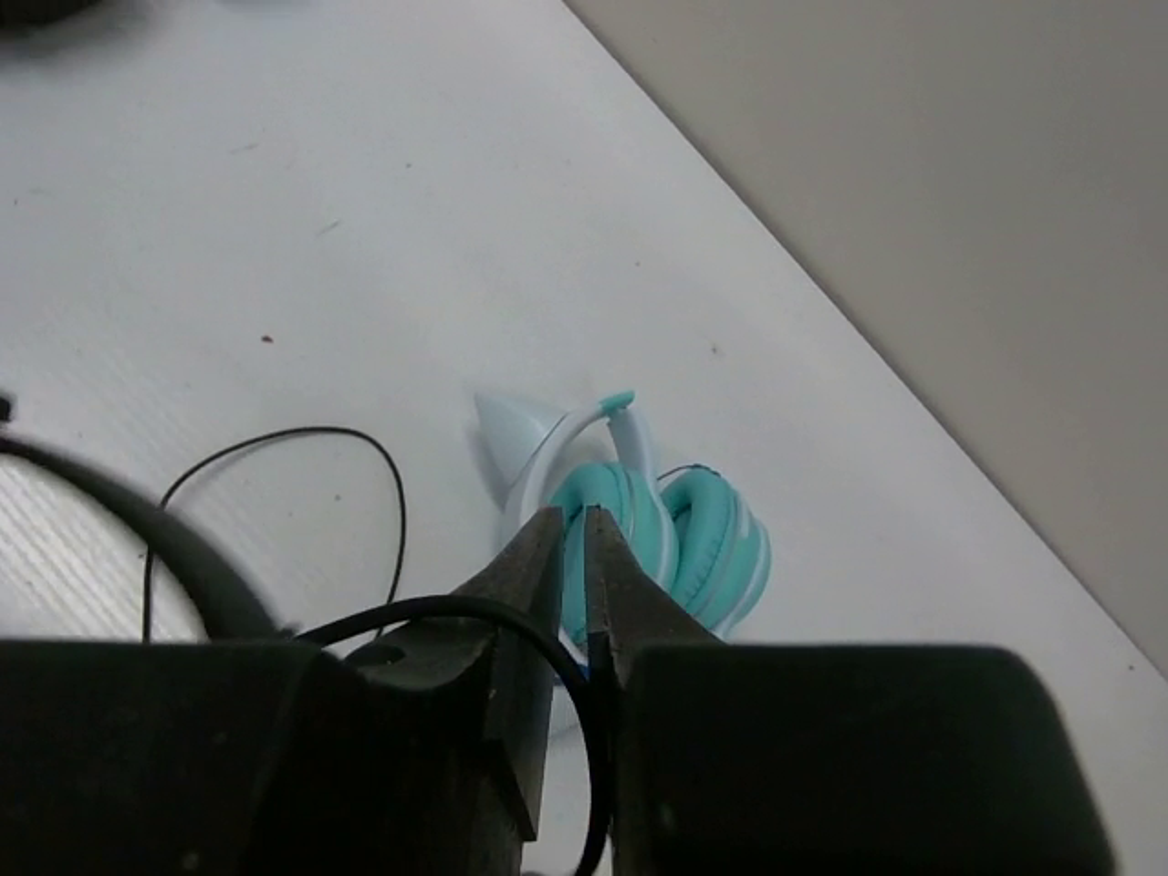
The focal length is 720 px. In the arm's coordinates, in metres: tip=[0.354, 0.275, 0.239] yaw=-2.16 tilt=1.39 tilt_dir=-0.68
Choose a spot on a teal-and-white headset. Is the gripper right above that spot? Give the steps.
Teal-and-white headset: pixel (696, 537)
Spot straight below the gripper: (380, 683)
Gap right in the picture ≈ 0.129 m
Gap up in the picture ≈ 0.068 m
Picture right, in the arm's axes = (cos(yaw), sin(yaw)) = (cos(-2.16), sin(-2.16)) = (-0.556, -0.831)
Picture up, in the arm's axes = (-sin(yaw), cos(yaw)) = (0.831, -0.556)
Move = gap right · picture right + gap up · picture up = 0.129 · (-0.556, -0.831) + 0.068 · (0.831, -0.556) = (-0.015, -0.145) m
Goal = tip + move = (0.354, 0.275) + (-0.015, -0.145) = (0.339, 0.130) m
Length of the move = √((-0.015)² + (-0.145)²) = 0.146 m
Lined up (within 0.02 m)? 0.146 ≥ 0.02, so no
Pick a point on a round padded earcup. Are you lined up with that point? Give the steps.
Round padded earcup: pixel (606, 484)
Spot straight below the gripper: (380, 683)
Gap right in the picture ≈ 0.080 m
Gap up in the picture ≈ 0.086 m
Picture right, in the arm's axes = (cos(yaw), sin(yaw)) = (cos(-2.16), sin(-2.16)) = (-0.556, -0.831)
Picture up, in the arm's axes = (-sin(yaw), cos(yaw)) = (0.831, -0.556)
Move = gap right · picture right + gap up · picture up = 0.080 · (-0.556, -0.831) + 0.086 · (0.831, -0.556) = (0.027, -0.114) m
Goal = tip + move = (0.354, 0.275) + (0.027, -0.114) = (0.381, 0.161) m
Length of the move = √(0.027² + (-0.114)²) = 0.117 m
Lined up (within 0.02 m)? 0.117 ≥ 0.02, so no
